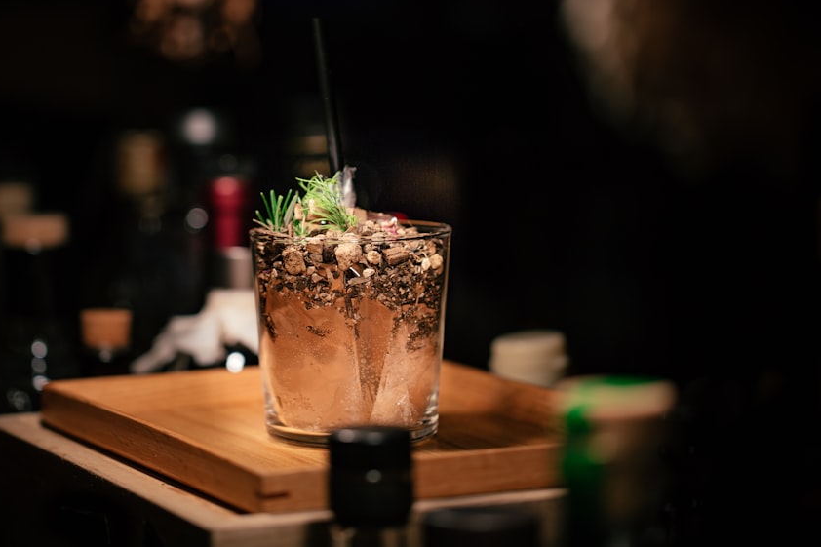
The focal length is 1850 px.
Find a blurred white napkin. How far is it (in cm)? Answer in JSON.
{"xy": [205, 332], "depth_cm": 99.1}
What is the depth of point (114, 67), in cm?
174.1
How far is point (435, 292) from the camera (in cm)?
79.3
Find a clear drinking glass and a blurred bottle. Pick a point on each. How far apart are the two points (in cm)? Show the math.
Clear drinking glass: at (351, 330), depth ≈ 76.7 cm
Blurred bottle: at (144, 241), depth ≈ 146.9 cm
Offset in the image plane ≈ 16.0 cm
Depth offset = 146.9 - 76.7 = 70.2 cm
Distance = sqrt(offset in the image plane^2 + depth offset^2) = sqrt(16.0^2 + 70.2^2) = 72.0 cm
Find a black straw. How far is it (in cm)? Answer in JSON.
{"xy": [327, 100], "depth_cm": 82.8}
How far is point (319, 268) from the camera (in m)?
0.766
